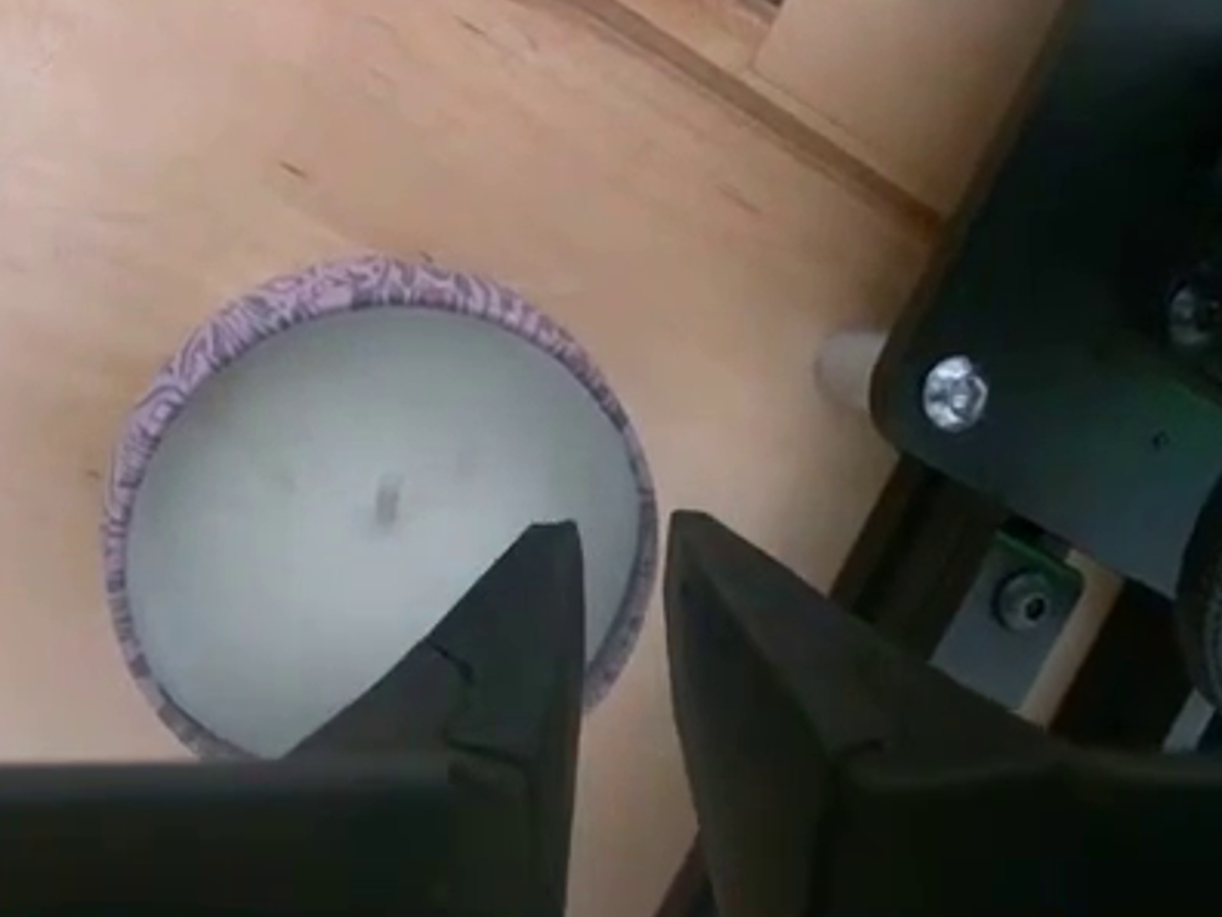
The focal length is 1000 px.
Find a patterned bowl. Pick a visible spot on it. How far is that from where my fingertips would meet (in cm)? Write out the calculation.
Where the fingertips would meet: at (634, 554), depth ≈ 10.9 cm
Patterned bowl: at (303, 544), depth ≈ 14.0 cm
Forward = object depth - fingertip depth = 14.0 - 10.9 = 3.1 cm
Right of the fingertips ≈ -4.3 cm
Down from the fingertips ≈ 0.4 cm
Distance = √(forward² + right² + down²) = √(3.1² + (-4.3)² + 0.4²) = 5.3 cm
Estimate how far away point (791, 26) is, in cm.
14.4
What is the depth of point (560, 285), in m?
0.143
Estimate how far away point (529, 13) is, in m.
0.135
